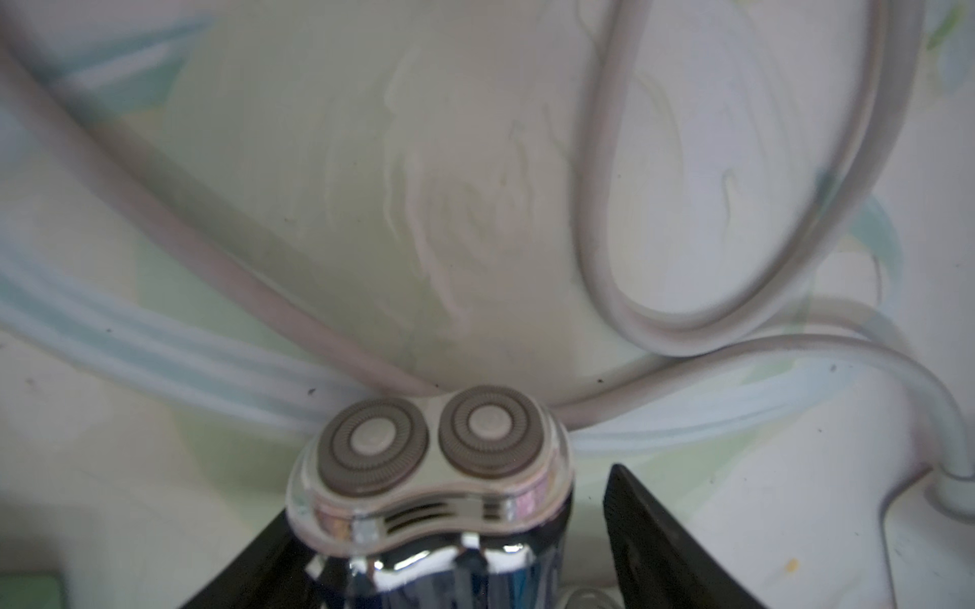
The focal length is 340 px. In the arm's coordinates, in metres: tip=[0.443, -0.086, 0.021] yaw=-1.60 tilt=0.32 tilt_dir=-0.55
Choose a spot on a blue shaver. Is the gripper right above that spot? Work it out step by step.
Blue shaver: at (432, 453)
Spot straight below the gripper: (477, 488)
Offset right in the image ≈ -0.013 m
Offset up in the image ≈ 0.027 m
Image right, in the arm's axes = (cos(yaw), sin(yaw)) = (cos(-1.60), sin(-1.60)) = (-0.029, -1.000)
Image up, in the arm's axes = (-sin(yaw), cos(yaw)) = (1.000, -0.029)
Move = offset right * image right + offset up * image up = -0.013 * (-0.029, -1.000) + 0.027 * (1.000, -0.029) = (0.027, 0.012) m
New position = tip + move = (0.443, -0.086) + (0.027, 0.012) = (0.470, -0.074) m
Distance to move = sqrt(0.027^2 + 0.012^2) = 0.030 m
Lined up (within 0.02 m)? 0.030 >= 0.02, so no
